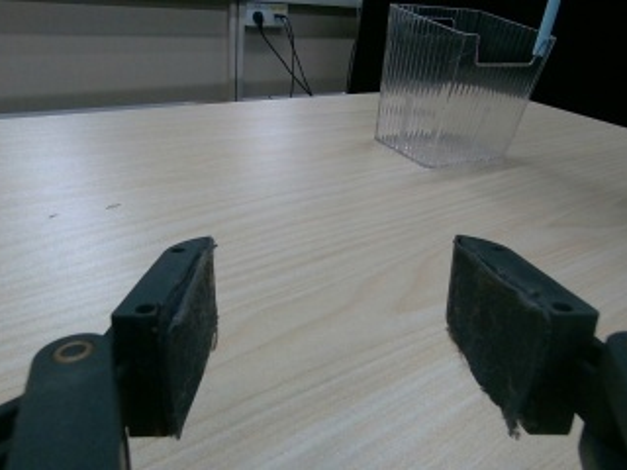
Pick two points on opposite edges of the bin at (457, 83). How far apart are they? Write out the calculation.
Physical span: about 12.3 cm
Edges: (383, 80), (529, 96)
Span in pixels = sqrt((529 - 383)^2 + (96 - 80)^2) = 147 px
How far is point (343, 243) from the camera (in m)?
0.246
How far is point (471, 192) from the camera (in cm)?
32.4
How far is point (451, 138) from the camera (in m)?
0.345
